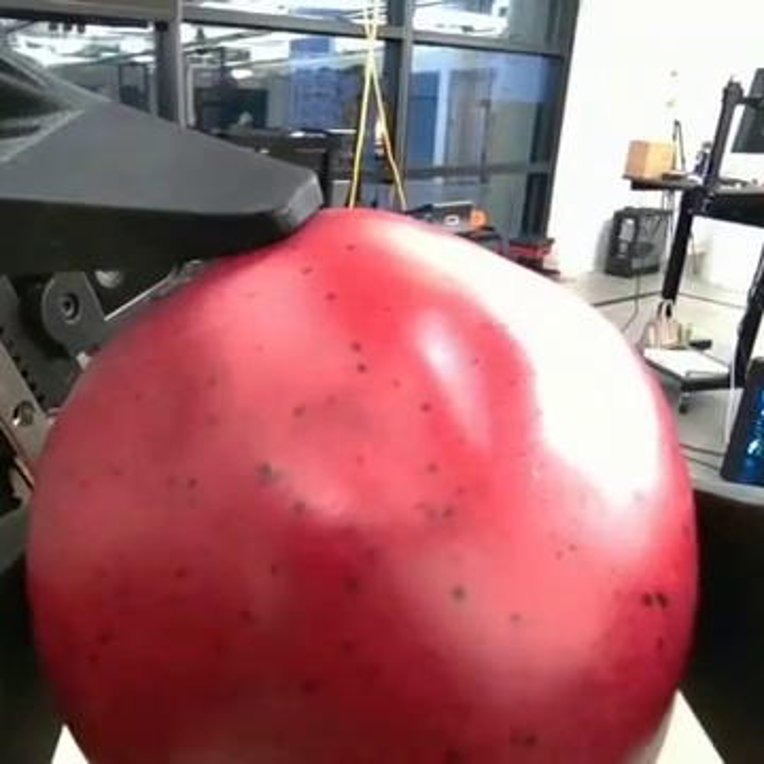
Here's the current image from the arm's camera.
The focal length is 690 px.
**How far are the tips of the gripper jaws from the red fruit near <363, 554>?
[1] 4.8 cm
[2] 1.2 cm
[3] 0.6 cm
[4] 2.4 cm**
[1]

